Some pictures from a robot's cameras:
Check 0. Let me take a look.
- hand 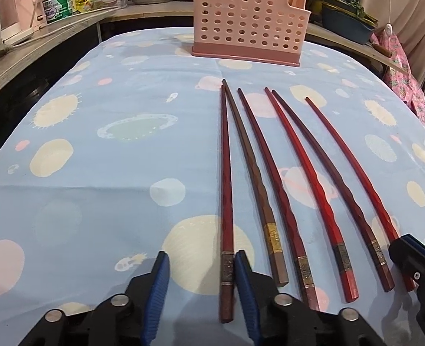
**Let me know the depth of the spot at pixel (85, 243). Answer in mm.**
121

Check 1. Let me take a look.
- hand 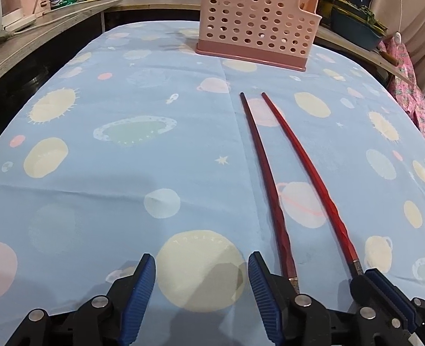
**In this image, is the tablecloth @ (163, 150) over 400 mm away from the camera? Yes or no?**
No

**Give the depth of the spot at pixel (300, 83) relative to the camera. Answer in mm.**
296

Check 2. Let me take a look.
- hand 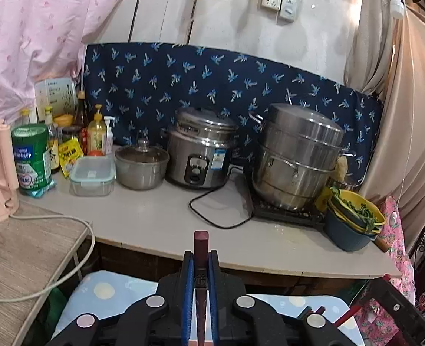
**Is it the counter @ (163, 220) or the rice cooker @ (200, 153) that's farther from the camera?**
rice cooker

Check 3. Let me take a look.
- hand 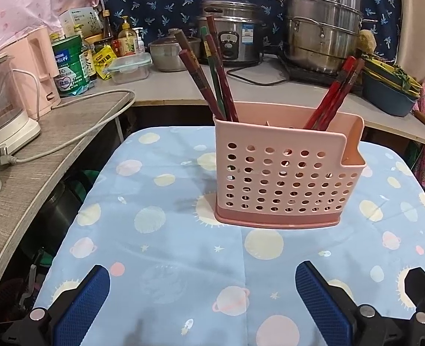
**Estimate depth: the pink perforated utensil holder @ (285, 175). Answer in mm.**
240

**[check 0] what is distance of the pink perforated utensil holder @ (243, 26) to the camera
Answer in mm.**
294

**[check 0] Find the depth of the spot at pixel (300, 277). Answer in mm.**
116

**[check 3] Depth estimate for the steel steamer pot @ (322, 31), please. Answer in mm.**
535

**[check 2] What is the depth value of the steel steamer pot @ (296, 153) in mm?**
641

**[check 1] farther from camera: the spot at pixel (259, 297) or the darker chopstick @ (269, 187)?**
darker chopstick @ (269, 187)

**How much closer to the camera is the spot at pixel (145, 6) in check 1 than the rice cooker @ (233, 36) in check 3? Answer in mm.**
183

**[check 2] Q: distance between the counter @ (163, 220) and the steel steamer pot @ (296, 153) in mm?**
430

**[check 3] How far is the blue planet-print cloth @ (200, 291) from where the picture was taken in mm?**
225

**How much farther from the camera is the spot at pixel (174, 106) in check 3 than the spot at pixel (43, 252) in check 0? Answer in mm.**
462

